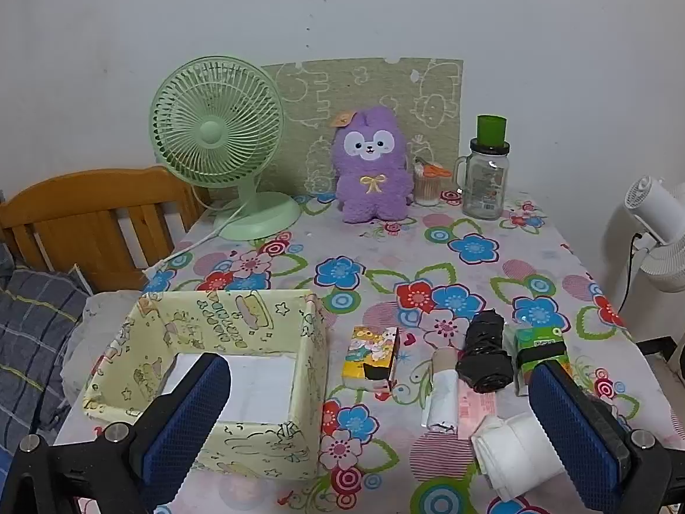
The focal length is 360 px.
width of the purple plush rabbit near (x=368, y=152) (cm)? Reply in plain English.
The purple plush rabbit near (x=368, y=152) is approximately 13.2 cm in width.

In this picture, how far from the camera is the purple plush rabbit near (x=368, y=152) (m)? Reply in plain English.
The purple plush rabbit near (x=368, y=152) appears at a camera distance of 0.641 m.

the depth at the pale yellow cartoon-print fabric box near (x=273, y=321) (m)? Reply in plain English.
The distance between the lens and the pale yellow cartoon-print fabric box near (x=273, y=321) is 0.359 m.

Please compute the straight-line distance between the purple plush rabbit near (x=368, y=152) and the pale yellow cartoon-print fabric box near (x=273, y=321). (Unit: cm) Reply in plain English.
In the real scene, the purple plush rabbit near (x=368, y=152) and the pale yellow cartoon-print fabric box near (x=273, y=321) are separated by 39.1 cm, point to point.

